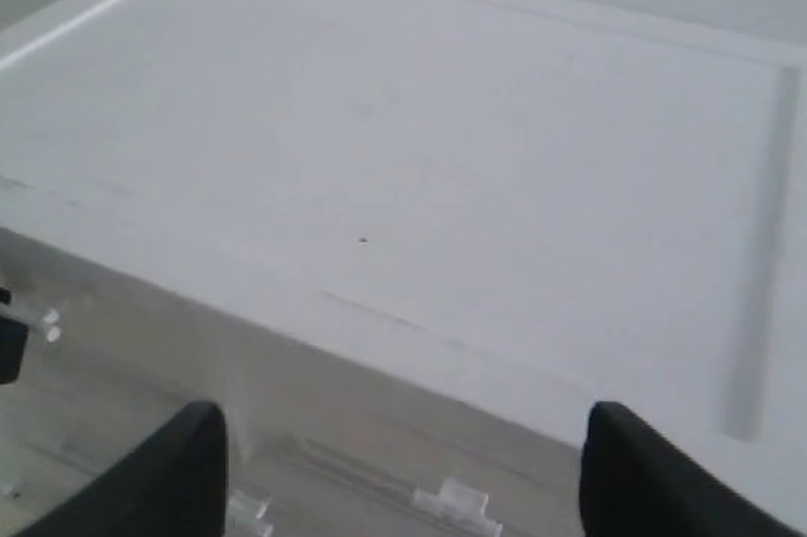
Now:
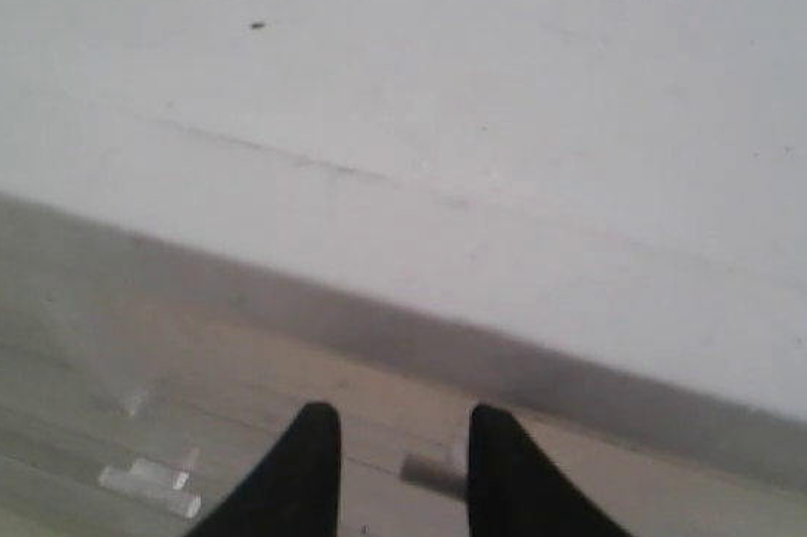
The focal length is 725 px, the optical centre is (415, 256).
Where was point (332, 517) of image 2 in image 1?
on the gripper
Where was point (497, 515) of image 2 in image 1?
on the gripper
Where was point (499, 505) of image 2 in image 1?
on the gripper
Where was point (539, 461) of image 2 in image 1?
on the gripper
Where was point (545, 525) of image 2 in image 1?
on the gripper
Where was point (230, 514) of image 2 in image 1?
on the gripper
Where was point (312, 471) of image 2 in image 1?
on the gripper
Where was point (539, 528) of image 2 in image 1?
on the gripper
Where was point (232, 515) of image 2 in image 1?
on the gripper
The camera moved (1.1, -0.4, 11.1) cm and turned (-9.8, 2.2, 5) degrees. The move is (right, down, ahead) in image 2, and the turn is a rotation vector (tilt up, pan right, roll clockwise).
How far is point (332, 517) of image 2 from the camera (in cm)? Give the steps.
Match in image 1: it moves with the camera, so can't triangulate
Estimated depth ≈ 9.7 cm
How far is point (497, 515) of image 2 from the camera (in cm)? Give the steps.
Match in image 1: it moves with the camera, so can't triangulate
Estimated depth ≈ 9.5 cm
